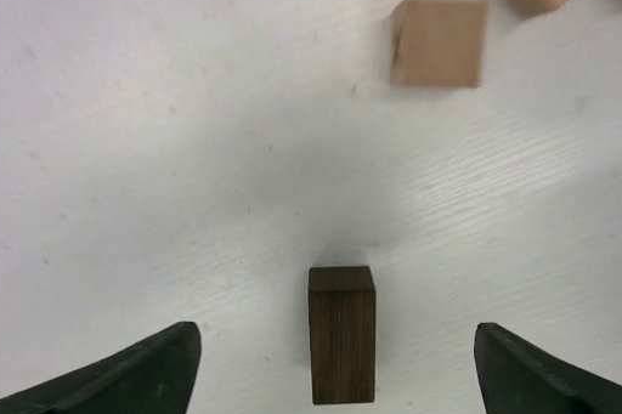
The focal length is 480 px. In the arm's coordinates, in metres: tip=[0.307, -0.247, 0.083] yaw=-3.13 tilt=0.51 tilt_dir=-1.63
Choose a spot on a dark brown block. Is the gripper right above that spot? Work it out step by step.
Dark brown block: pixel (341, 291)
Where the gripper would land: (332, 283)
Gap right in the image ≈ 0.004 m
Gap up in the image ≈ -0.003 m
Image right, in the arm's axes = (cos(yaw), sin(yaw)) = (cos(-3.13), sin(-3.13)) = (-1.000, -0.012)
Image up, in the arm's axes = (-sin(yaw), cos(yaw)) = (0.012, -1.000)
Move = gap right × image right + gap up × image up = 0.004 × (-1.000, -0.012) + (-0.003) × (0.012, -1.000) = (-0.004, 0.003) m
New position = tip + move = (0.307, -0.247) + (-0.004, 0.003) = (0.303, -0.244) m
Length of the move = √((-0.004)² + 0.003²) = 0.005 m
Lined up (within 0.02 m)? 0.005 < 0.02, so yes
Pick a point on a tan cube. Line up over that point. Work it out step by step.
Tan cube: pixel (439, 30)
Where the gripper would land: (332, 283)
Gap right in the image ≈ 0.038 m
Gap up in the image ≈ 0.100 m
Image right, in the arm's axes = (cos(yaw), sin(yaw)) = (cos(-3.13), sin(-3.13)) = (-1.000, -0.012)
Image up, in the arm's axes = (-sin(yaw), cos(yaw)) = (0.012, -1.000)
Move = gap right × image right + gap up × image up = 0.038 × (-1.000, -0.012) + 0.100 × (0.012, -1.000) = (-0.037, -0.100) m
New position = tip + move = (0.307, -0.247) + (-0.037, -0.100) = (0.270, -0.347) m
Length of the move = √((-0.037)² + (-0.100)²) = 0.107 m
Already lined up (within 0.02 m)? 0.107 ≥ 0.02, so no
